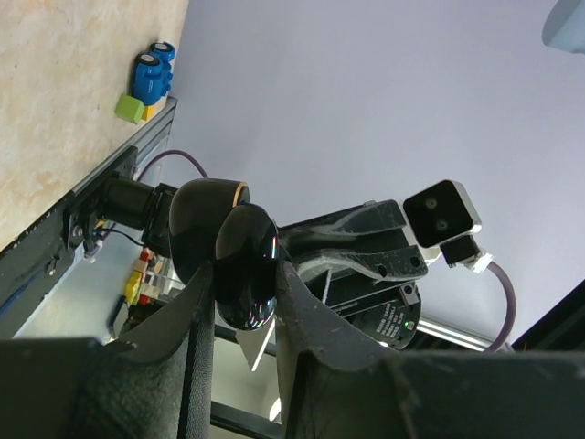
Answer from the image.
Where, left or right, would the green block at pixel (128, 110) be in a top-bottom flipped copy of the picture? left
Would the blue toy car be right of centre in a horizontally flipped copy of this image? yes
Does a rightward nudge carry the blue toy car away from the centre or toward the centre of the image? toward the centre
